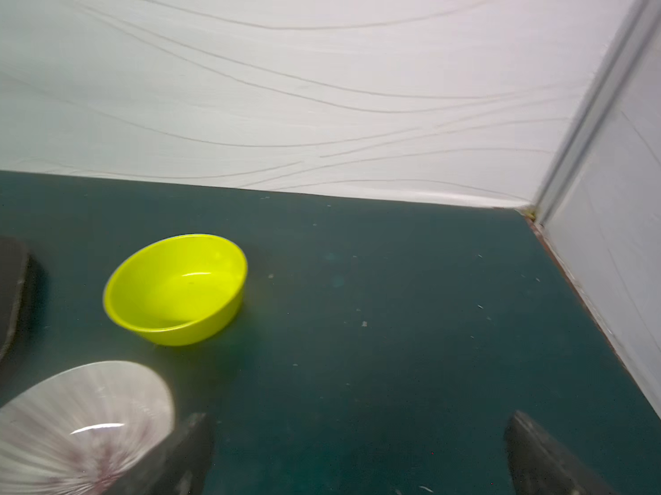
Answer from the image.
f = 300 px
Question: Find the offset of the striped bowl at column 66, row 437 from the fingertip point, expressed in the gripper frame.
Answer: Should be 20 cm left, 10 cm down and 7 cm forward.

